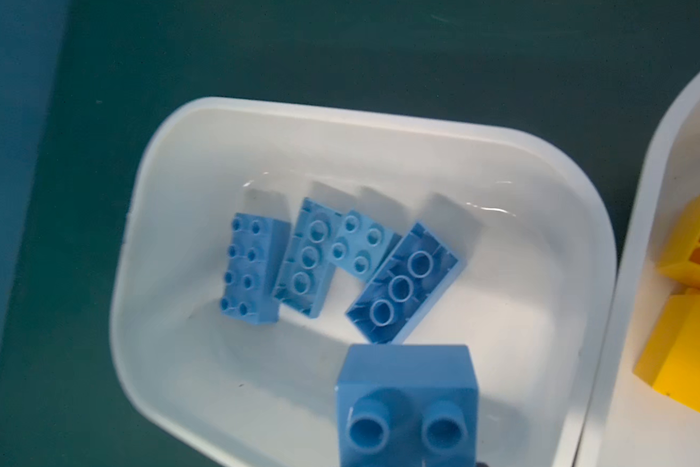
Seen from the camera, in which direction would pushing the blue brick located at x=256, y=248 sideways first bring it nearer to the blue lego located at x=419, y=271: right or left?
Answer: right
If the arm must approach the blue lego located at x=419, y=271 from the side without crossing over the blue brick located at x=256, y=248 in the image, should it come from the right or left?
Answer: right
